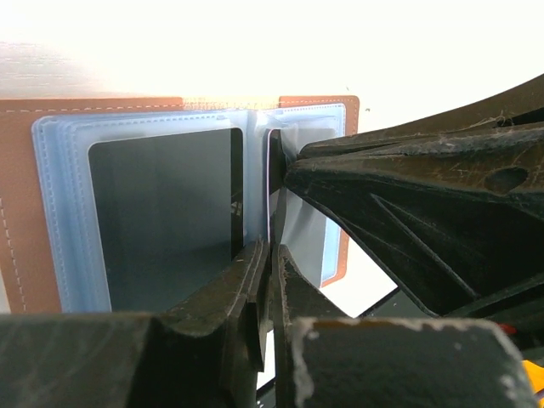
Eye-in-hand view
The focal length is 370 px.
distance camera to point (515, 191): 3.3 inches
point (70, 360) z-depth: 1.2 inches
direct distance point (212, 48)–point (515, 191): 4.1 inches
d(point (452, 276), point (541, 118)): 2.1 inches
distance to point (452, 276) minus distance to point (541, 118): 0.8 inches
